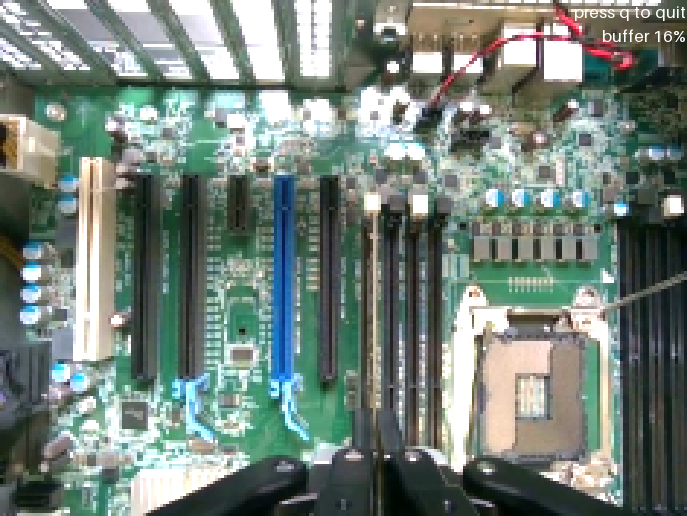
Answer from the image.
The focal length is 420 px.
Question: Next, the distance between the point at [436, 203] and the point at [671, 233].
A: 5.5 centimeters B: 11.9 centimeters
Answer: B: 11.9 centimeters

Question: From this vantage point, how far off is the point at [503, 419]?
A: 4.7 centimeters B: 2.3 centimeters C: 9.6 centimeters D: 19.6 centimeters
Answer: D: 19.6 centimeters

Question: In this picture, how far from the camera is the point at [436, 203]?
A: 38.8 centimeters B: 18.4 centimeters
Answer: B: 18.4 centimeters

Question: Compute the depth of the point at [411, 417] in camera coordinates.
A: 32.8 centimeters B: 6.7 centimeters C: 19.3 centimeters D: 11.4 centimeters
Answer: C: 19.3 centimeters

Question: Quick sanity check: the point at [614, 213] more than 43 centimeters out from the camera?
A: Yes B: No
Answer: B: No

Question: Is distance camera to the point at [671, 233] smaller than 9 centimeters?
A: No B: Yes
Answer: A: No

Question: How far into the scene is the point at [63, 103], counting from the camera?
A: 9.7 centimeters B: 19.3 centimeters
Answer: B: 19.3 centimeters

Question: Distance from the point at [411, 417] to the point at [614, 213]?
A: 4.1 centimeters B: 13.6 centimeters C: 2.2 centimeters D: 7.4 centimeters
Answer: B: 13.6 centimeters

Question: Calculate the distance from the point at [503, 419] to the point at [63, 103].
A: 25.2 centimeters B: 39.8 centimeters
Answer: A: 25.2 centimeters

